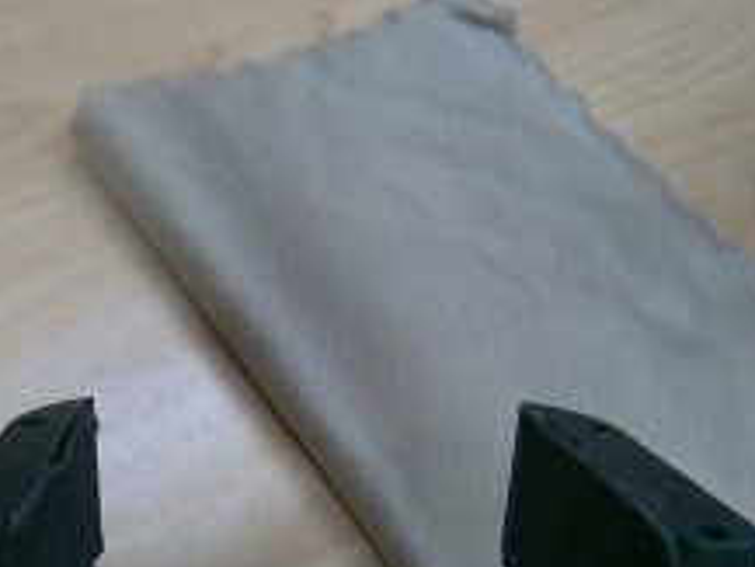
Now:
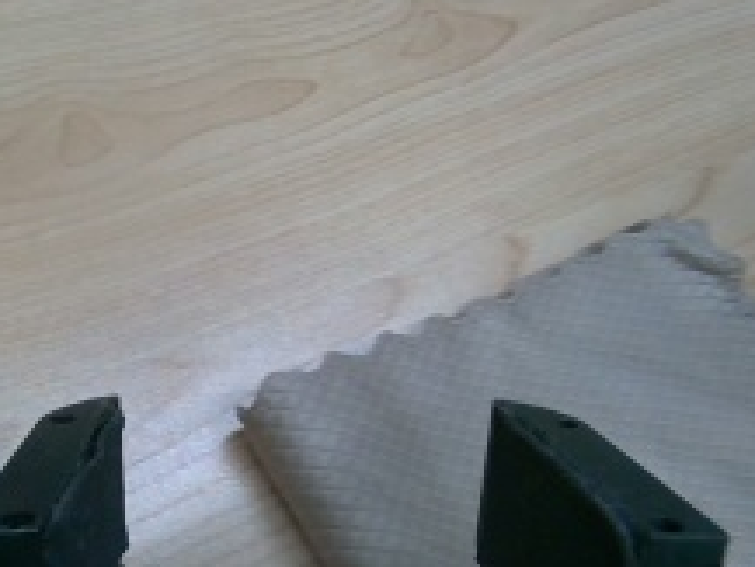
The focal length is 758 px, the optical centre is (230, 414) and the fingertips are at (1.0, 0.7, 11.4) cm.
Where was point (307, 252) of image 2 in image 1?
[134, 22]
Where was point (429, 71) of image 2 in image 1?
out of view
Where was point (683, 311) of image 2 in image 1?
[472, 61]
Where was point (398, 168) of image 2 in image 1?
out of view
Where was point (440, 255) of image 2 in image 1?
[258, 26]
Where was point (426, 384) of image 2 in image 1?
[237, 109]
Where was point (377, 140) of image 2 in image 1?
out of view
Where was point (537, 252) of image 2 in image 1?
[343, 22]
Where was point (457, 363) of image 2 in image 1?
[267, 95]
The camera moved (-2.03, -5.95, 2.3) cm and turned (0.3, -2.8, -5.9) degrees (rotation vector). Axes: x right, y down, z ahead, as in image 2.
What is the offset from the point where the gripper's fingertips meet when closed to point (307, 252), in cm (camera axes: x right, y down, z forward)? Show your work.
Match in image 1: (134, 22)
Lens distortion: small
Without the rotation = (134, 22) rotated by (-0.3, 2.8, 5.9) degrees = (212, 23)
Shift in y = 23 - 252 = -229 px
Pixels from centre = 23 - 414 = -391 px
Depth = (focal length · move down - pixels from centre · move ahead) / shift = (758 · (-5.95) - (-391) · 2.3) / (-229) = (-4510.1 - (-899.3)) / (-229) = -3610.8 / (-229) = 15.8 cm
Right of the camera = (x - centre x) · depth / focal length = (307 - 230) · 15.8 / 758 = 1.6 cm
Down from the camera = (y - centre y) · depth / focal length = (252 - 414) · 15.8 / 758 = -3.4 cm
From the fingertips = (right, down, depth) - fingertips = (1.6, -3.4, 15.8) - (1.0, 0.7, 11.4) = (0.6, -4.1, 4.4) cm
Would the fingertips close on that exact spot? no
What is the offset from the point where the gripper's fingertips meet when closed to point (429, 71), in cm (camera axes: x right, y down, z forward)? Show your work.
Match in image 1: out of view, so can't triangulate
Depth ≈ 18.9 cm
Right of the camera = (x - centre x) · depth / focal length = (429 - 230) · 18.9 / 758 = 5.0 cm
Down from the camera = (y - centre y) · depth / focal length = (71 - 414) · 18.9 / 758 = -8.6 cm
From the fingertips = (right, down, depth) - fingertips = (5.0, -8.6, 18.9) - (1.0, 0.7, 11.4) = (4.0, -9.3, 7.5) cm
Would the fingertips close on that exact spot? no
